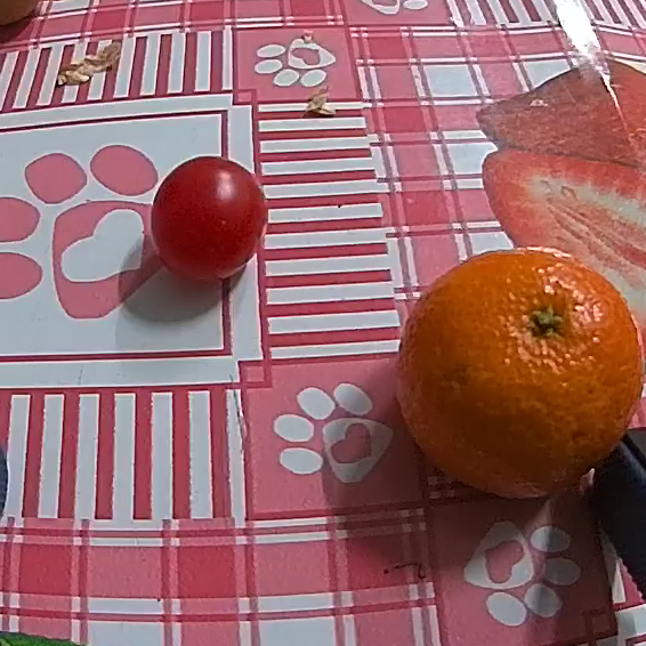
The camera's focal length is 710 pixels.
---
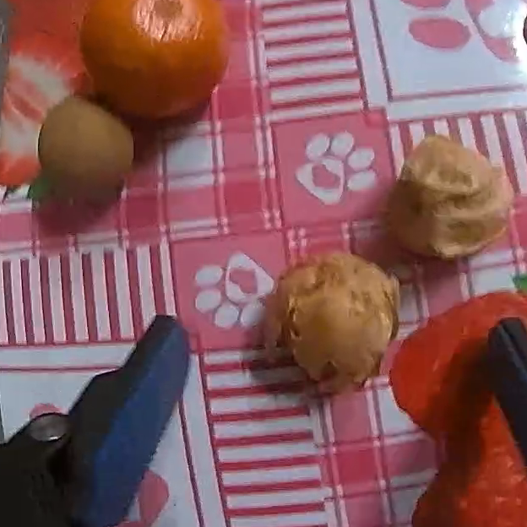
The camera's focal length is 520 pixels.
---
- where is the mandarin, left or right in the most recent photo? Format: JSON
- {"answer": "left"}
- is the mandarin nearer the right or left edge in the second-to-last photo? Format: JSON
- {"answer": "right"}
